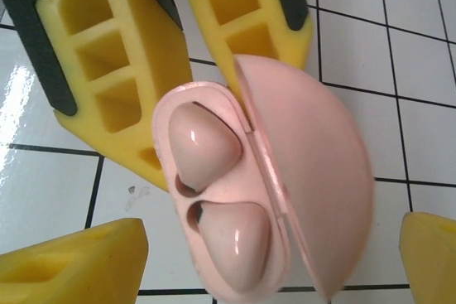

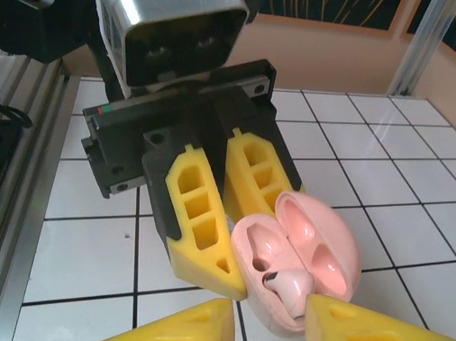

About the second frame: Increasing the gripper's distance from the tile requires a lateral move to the right.
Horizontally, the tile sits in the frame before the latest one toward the right.
